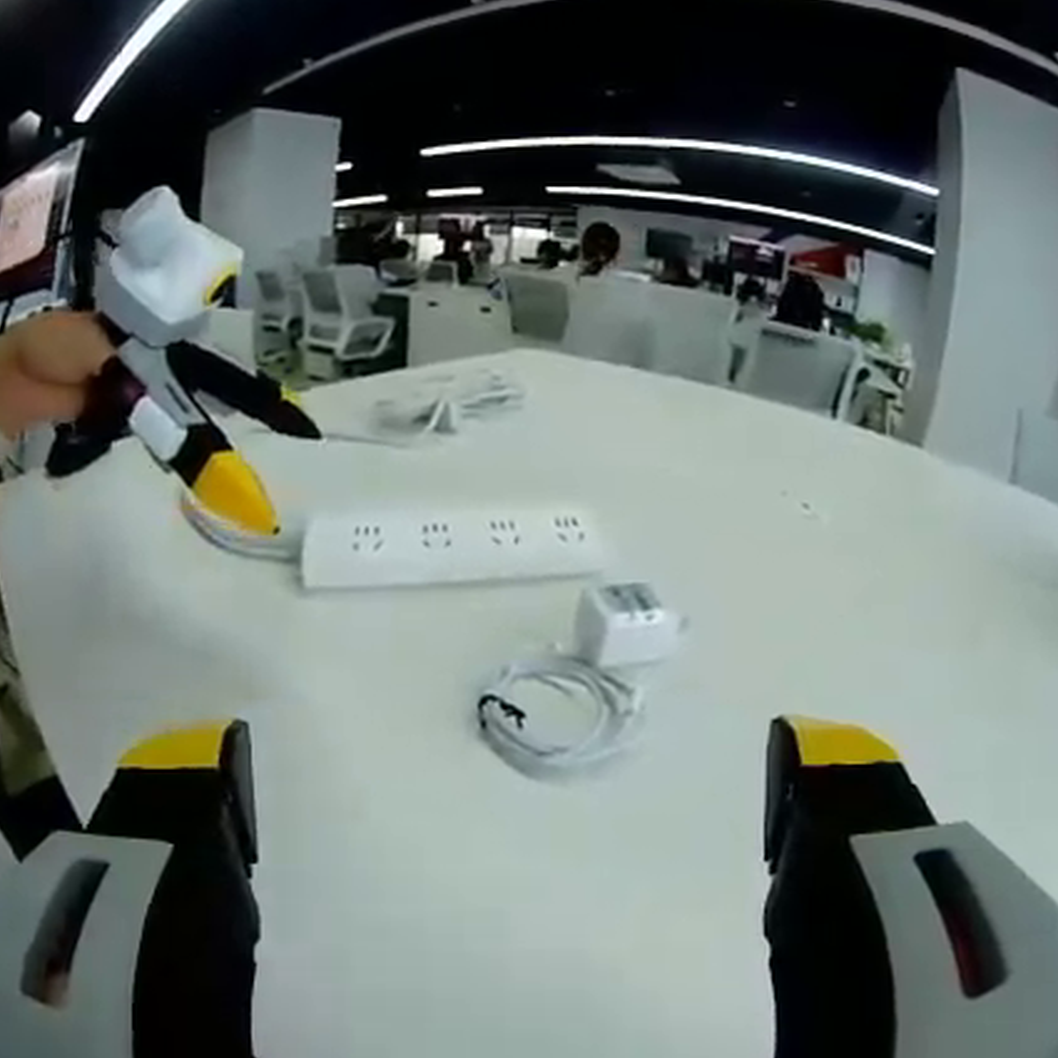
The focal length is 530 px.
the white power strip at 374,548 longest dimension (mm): 196
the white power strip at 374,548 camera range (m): 0.32
